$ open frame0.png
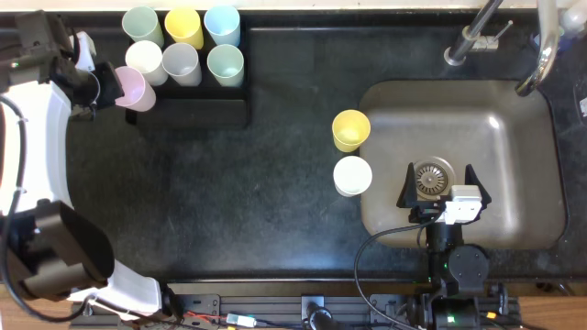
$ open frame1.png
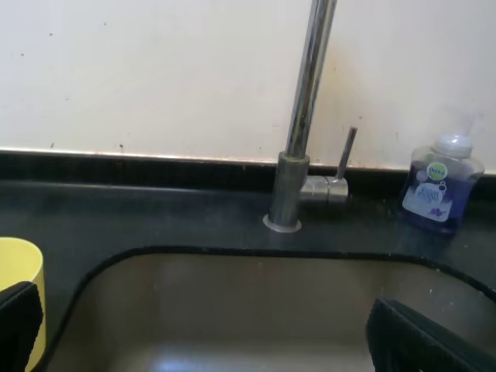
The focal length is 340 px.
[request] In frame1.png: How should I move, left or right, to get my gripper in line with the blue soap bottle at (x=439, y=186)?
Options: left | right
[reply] right
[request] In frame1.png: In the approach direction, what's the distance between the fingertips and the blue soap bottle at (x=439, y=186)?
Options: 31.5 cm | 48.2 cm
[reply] 31.5 cm
